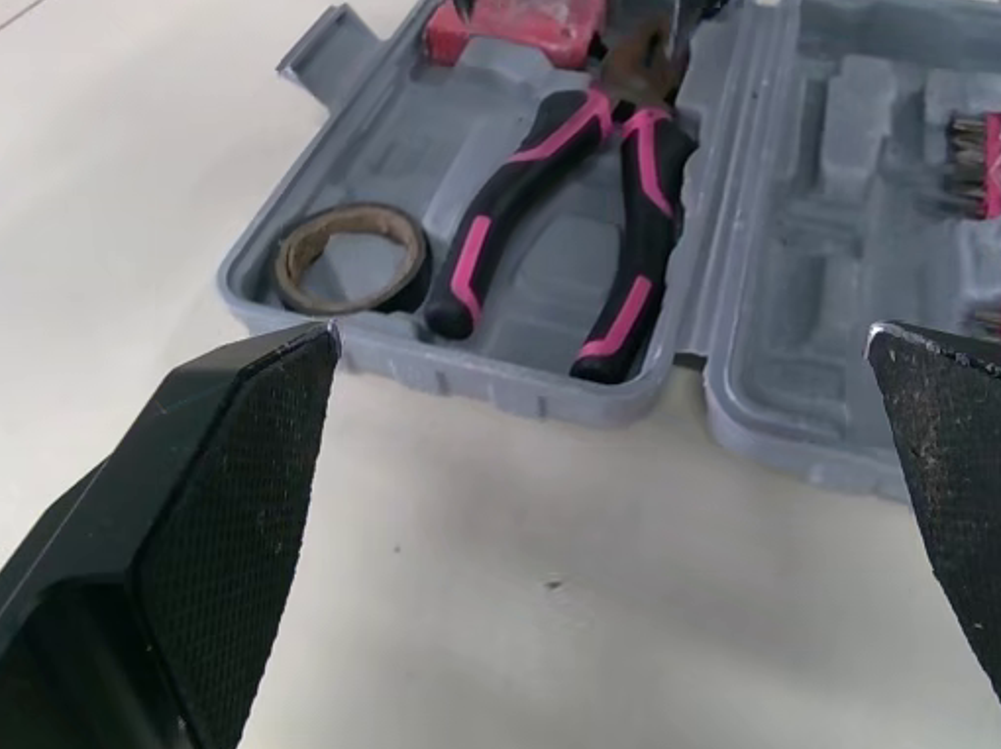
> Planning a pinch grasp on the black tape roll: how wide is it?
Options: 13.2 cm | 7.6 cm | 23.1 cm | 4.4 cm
4.4 cm
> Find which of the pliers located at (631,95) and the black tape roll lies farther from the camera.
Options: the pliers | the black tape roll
the pliers
